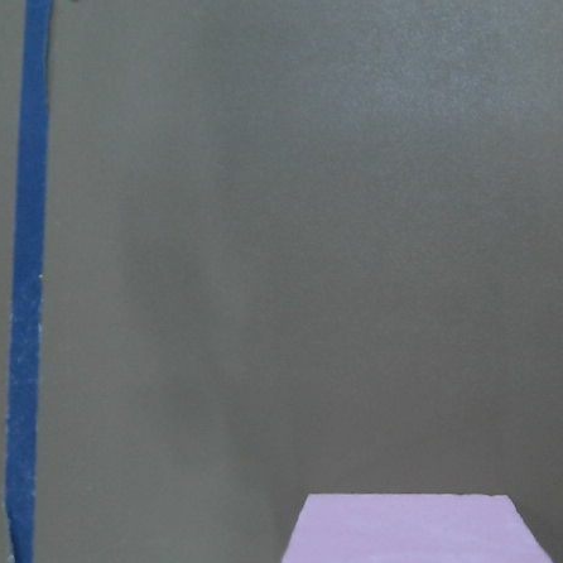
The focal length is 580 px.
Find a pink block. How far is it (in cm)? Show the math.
Location: (362, 549)
Opposite edges: (287, 550), (543, 550)
Size in the image = 543 − 287 = 256 px
Actual size ≈ 5.9 cm
Depth = focal length × actual size ÷ size in the image = 580 × 5.9 ÷ 256 = 13.4 cm
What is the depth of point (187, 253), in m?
0.187
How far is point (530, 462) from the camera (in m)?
0.180
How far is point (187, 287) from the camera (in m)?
0.186
